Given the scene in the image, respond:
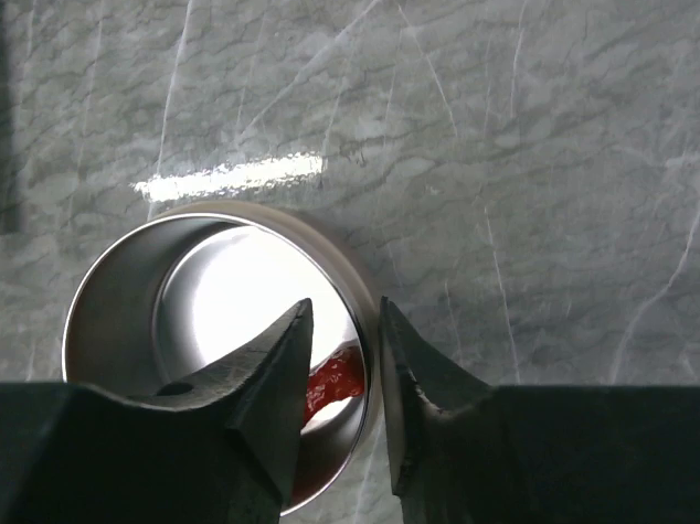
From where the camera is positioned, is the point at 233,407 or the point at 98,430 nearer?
the point at 98,430

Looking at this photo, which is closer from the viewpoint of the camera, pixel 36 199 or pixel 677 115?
pixel 677 115

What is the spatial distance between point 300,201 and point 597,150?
125 millimetres

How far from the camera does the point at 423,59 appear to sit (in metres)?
0.178

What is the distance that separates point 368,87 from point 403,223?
0.059 m

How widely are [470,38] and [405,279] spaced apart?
0.339ft

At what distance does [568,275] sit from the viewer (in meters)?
0.179

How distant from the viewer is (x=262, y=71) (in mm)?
188

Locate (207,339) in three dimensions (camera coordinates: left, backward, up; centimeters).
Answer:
(6.6, -20.1, -3.5)

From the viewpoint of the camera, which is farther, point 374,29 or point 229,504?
point 374,29

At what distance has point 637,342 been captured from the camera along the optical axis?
17.7cm

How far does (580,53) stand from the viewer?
6.64 inches

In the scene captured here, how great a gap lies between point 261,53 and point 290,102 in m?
0.025

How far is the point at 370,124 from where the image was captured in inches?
7.23

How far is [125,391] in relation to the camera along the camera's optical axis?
180mm

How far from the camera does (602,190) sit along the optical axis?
17.3cm

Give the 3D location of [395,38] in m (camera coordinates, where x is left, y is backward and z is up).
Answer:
(-0.019, -0.178, 0.093)
